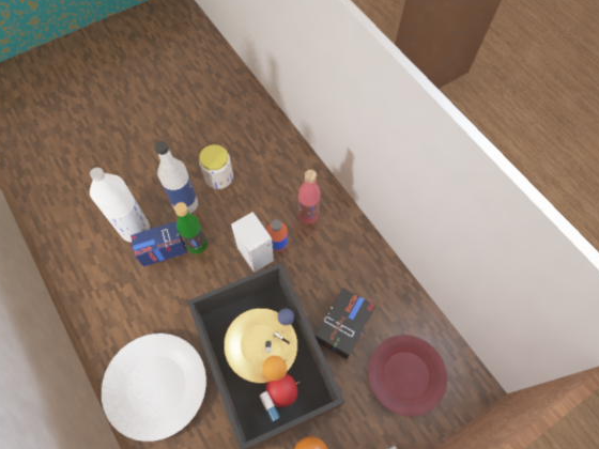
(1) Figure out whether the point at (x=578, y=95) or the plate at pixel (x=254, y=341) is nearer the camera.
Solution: the plate at pixel (x=254, y=341)
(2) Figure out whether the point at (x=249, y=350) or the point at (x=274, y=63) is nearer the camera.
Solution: the point at (x=249, y=350)
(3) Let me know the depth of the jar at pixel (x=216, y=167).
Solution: about 1.40 metres
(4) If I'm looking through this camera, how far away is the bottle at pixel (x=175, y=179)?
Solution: about 1.29 metres
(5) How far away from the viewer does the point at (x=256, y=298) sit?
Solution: about 1.35 metres
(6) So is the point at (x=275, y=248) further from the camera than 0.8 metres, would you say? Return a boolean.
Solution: true
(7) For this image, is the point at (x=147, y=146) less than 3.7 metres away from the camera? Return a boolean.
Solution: true
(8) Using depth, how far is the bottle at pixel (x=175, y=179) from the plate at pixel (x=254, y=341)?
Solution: about 0.47 metres
